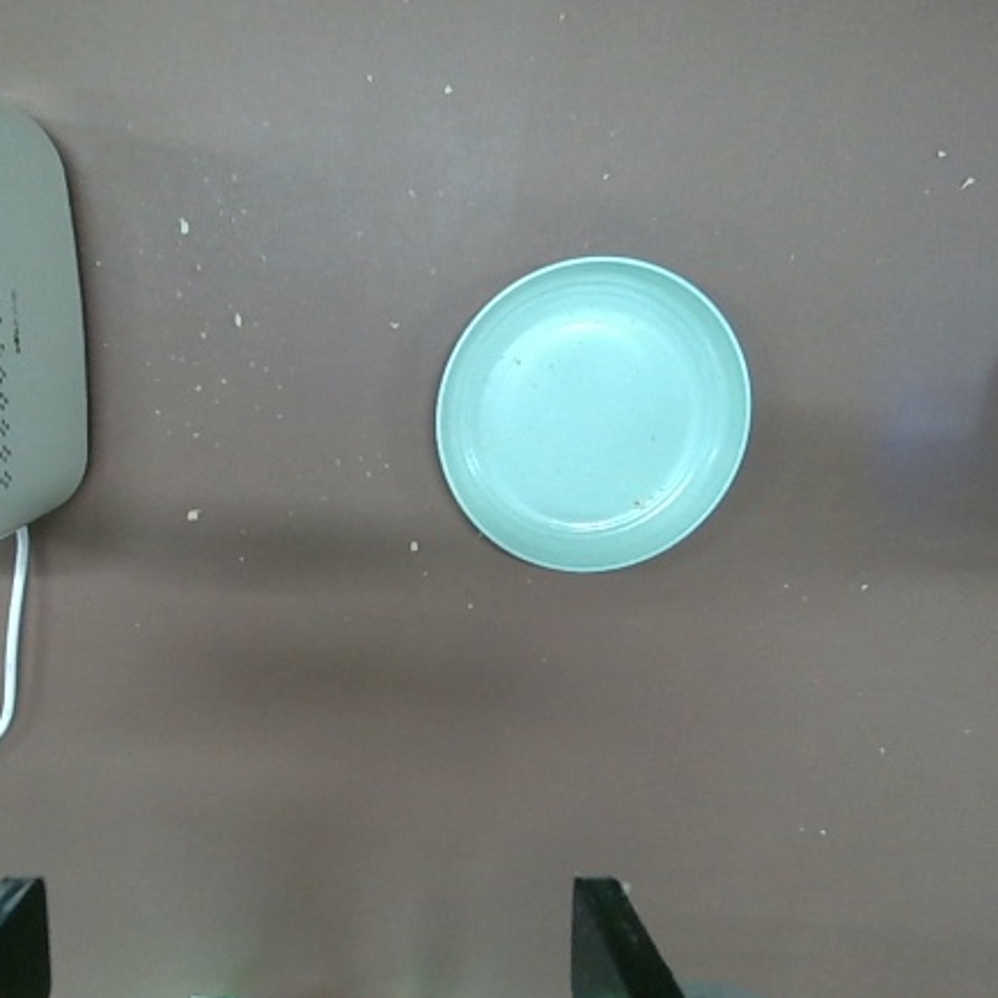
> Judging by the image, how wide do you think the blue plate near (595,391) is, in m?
0.198
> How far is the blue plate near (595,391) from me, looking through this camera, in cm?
57.0
